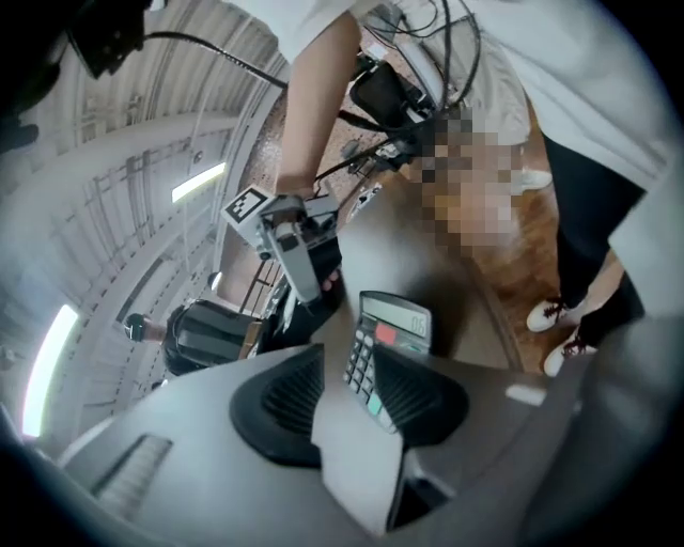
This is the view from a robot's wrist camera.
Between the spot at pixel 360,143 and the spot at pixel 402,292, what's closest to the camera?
spot at pixel 402,292
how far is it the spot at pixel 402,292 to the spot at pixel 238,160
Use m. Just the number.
4.22
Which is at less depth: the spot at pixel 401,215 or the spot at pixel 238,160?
spot at pixel 401,215
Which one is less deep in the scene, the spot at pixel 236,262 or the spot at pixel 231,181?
spot at pixel 231,181
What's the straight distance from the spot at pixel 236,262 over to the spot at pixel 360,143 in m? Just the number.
4.89
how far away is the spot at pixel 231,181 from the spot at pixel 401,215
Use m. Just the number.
4.33
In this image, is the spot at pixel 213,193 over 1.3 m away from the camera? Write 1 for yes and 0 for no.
1
